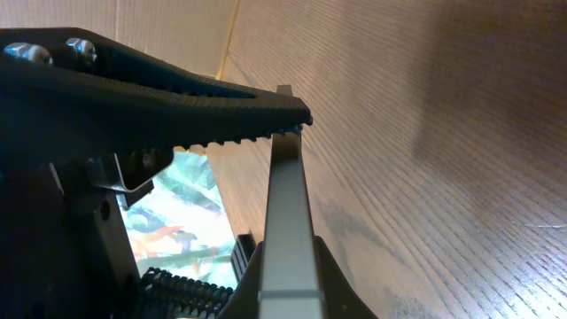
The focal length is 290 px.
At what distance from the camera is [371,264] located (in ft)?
0.793

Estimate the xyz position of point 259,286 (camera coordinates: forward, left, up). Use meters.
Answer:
(0.066, 0.005, -0.030)

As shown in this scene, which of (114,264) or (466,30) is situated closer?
(114,264)

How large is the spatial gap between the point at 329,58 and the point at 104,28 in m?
0.476

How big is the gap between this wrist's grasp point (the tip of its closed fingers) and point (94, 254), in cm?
7.0

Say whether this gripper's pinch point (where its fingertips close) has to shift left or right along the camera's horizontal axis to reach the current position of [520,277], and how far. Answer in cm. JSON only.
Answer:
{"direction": "right", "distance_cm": 12.7}

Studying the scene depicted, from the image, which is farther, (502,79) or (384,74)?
(384,74)

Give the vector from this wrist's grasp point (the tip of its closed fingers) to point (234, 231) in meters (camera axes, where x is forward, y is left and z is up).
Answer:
(0.440, 0.086, -0.102)

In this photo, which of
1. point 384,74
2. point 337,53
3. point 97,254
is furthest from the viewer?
point 337,53

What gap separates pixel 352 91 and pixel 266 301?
0.808ft

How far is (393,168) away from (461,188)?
0.054 m

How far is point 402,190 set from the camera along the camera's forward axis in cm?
22.0

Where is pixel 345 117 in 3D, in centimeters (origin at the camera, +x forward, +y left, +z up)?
(28.1, -6.4, 4.0)

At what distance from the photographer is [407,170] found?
0.711 feet

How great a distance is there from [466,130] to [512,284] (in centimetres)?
9.0

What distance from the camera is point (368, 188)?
0.251 meters

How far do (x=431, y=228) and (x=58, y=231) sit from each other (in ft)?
0.678

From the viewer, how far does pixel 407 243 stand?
21.2 centimetres

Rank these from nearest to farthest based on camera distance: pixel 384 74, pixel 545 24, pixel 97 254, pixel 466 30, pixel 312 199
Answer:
pixel 97 254, pixel 545 24, pixel 466 30, pixel 384 74, pixel 312 199

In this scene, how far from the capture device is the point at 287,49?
15.59 inches

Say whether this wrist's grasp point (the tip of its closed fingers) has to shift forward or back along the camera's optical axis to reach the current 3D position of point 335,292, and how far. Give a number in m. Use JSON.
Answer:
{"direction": "back", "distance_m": 0.031}

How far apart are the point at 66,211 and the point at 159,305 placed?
0.056m

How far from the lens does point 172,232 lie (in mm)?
909

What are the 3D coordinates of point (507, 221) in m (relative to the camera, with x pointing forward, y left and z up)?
(0.158, -0.126, -0.036)

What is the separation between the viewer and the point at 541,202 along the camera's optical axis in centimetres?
14.6

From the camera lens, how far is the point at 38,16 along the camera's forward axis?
50.2 cm

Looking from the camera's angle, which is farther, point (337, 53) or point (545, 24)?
point (337, 53)
